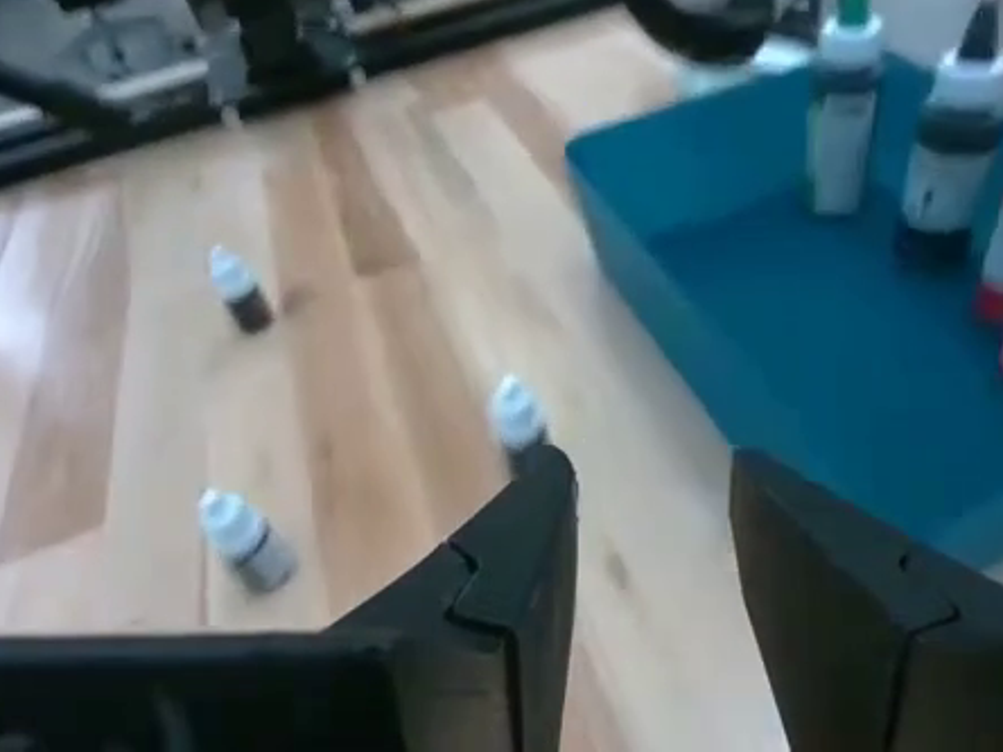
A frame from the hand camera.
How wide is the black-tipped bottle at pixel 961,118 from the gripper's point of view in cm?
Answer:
3.6
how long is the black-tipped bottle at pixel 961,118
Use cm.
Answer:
11.8
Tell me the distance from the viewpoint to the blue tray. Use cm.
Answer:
32.9
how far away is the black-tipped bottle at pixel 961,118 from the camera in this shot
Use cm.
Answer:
31.1
